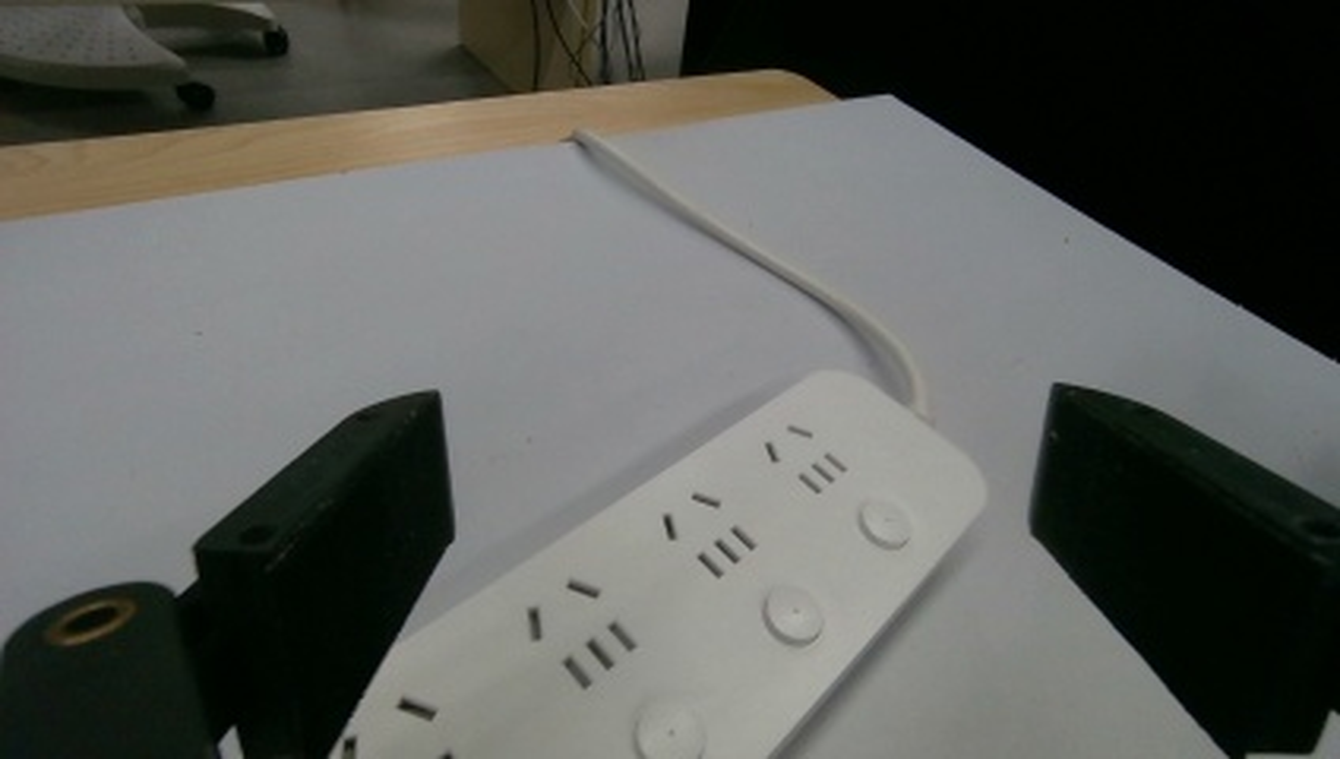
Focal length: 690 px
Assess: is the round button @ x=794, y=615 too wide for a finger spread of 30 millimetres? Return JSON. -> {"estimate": false}
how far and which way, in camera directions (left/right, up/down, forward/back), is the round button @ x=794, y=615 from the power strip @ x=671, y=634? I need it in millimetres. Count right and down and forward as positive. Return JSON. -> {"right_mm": 29, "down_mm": -2, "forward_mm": 8}
